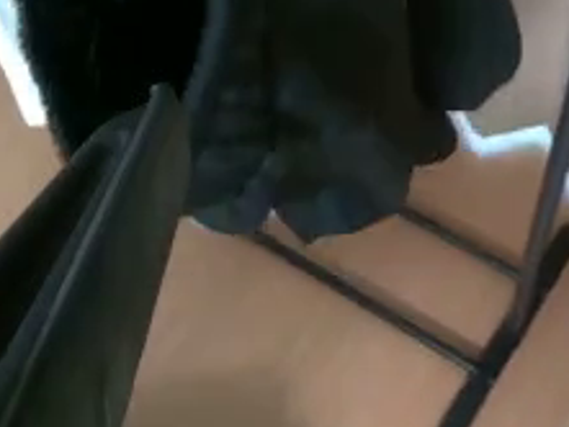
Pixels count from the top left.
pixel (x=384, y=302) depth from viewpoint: 50.8 inches.
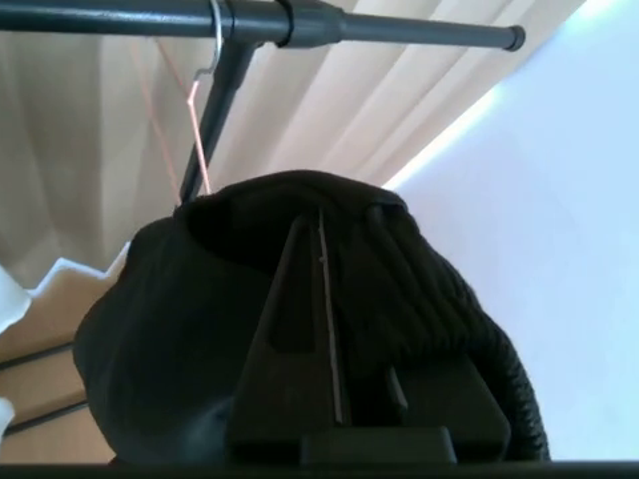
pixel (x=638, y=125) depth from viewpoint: 35.8 inches.
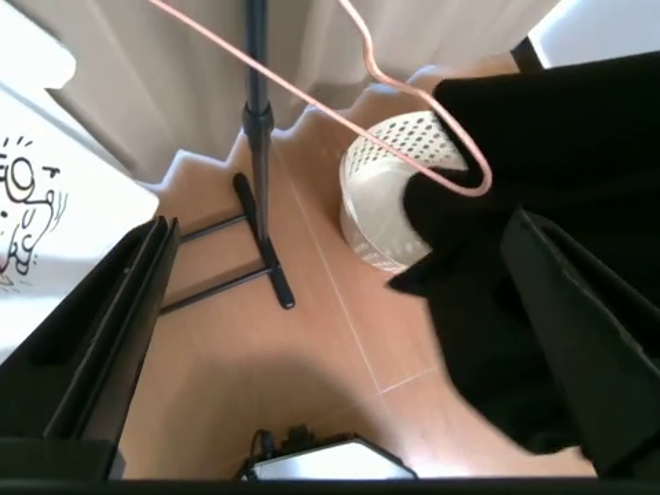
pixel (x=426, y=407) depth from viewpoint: 49.2 inches.
